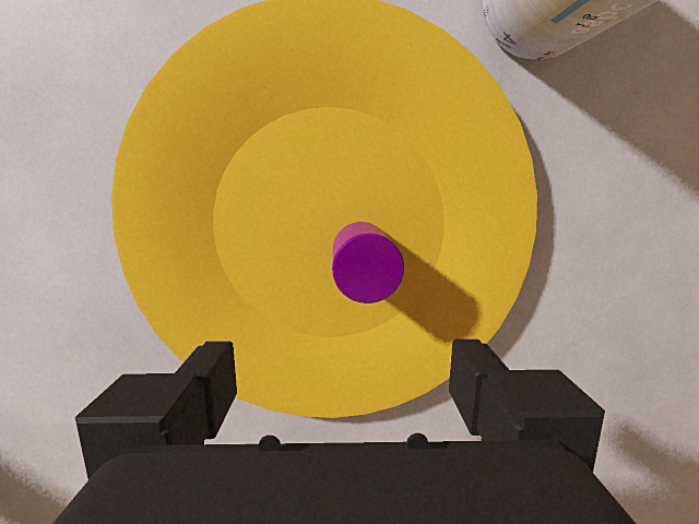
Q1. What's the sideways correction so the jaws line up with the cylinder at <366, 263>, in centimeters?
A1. Right: 1.2 centimeters

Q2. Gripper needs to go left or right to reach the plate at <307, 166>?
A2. Left

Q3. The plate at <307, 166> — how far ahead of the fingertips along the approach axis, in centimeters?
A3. 11.5 centimeters

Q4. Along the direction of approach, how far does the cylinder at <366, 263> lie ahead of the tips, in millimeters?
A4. 59 millimeters

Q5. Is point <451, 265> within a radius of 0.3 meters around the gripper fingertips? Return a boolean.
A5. True

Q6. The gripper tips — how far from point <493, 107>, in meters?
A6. 0.178 meters

